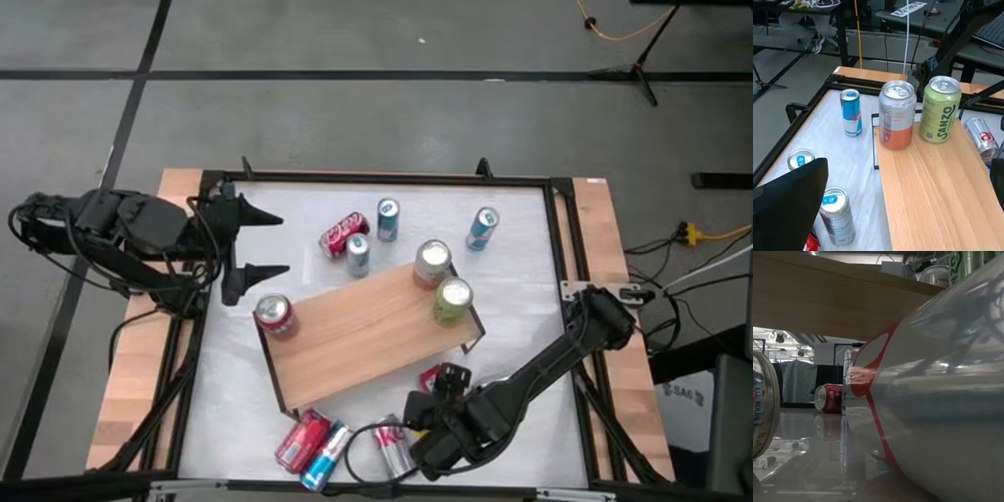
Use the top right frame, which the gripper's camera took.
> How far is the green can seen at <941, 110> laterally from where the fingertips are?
right by 8.5 cm
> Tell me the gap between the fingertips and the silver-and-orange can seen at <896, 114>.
~27.1 cm
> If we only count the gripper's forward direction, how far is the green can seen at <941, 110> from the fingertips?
~28.5 cm
